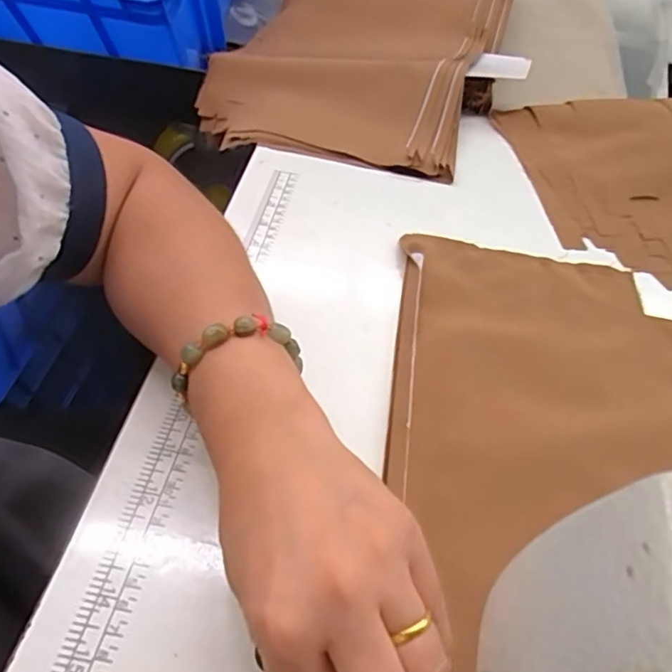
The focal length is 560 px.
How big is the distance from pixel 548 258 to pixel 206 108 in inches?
14.59

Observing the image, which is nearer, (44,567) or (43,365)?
(44,567)

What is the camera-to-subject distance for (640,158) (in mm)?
510

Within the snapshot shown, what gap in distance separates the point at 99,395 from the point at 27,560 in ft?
1.75

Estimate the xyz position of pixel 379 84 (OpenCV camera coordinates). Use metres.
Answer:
(0.045, -0.259, 0.568)

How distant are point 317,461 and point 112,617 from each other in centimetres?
12.1

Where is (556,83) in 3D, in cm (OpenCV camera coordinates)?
(31.7, -36.2, 78.2)

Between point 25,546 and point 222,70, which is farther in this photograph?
point 222,70

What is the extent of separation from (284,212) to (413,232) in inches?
4.26

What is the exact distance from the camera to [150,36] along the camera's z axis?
58.5cm

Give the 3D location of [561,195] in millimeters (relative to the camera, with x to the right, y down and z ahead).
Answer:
(204, -127, 497)

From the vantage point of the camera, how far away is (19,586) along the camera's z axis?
0.41m

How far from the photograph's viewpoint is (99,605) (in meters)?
0.27

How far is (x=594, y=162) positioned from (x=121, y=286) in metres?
0.43

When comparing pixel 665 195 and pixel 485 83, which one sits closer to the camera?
pixel 665 195

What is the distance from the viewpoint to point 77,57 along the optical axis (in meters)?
0.61

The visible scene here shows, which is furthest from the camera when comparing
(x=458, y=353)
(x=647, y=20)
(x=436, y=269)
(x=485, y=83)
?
(x=647, y=20)

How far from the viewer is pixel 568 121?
561 mm

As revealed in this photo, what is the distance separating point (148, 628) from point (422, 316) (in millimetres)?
244

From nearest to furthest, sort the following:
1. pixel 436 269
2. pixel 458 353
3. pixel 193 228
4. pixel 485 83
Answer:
pixel 193 228, pixel 458 353, pixel 436 269, pixel 485 83

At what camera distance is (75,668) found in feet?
0.82

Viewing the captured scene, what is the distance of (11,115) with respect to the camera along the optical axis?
0.900 ft

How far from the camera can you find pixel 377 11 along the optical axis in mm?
717
